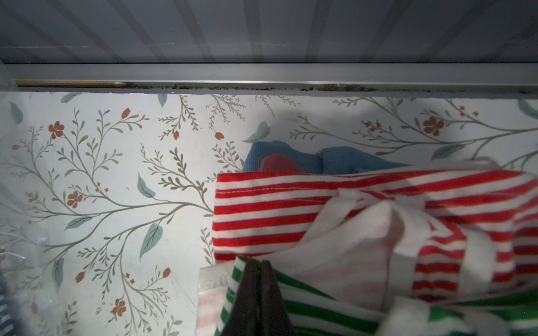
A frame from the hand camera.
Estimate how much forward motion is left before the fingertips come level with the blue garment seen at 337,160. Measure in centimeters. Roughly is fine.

Still 7 cm.

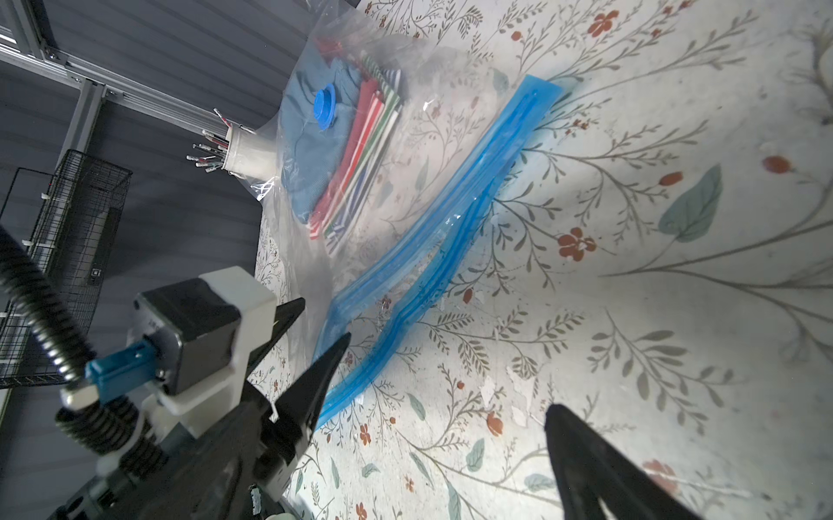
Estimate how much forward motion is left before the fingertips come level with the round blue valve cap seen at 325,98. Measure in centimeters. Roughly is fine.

Still 32 cm.

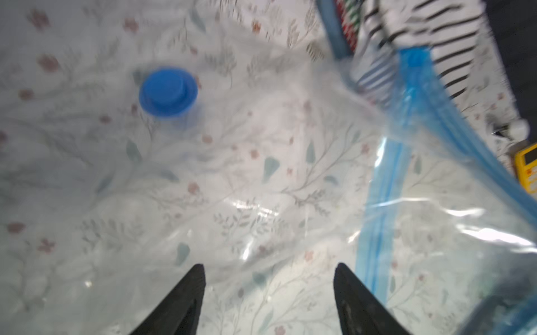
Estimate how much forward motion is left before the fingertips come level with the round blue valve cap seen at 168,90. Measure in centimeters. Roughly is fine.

Still 12 cm.

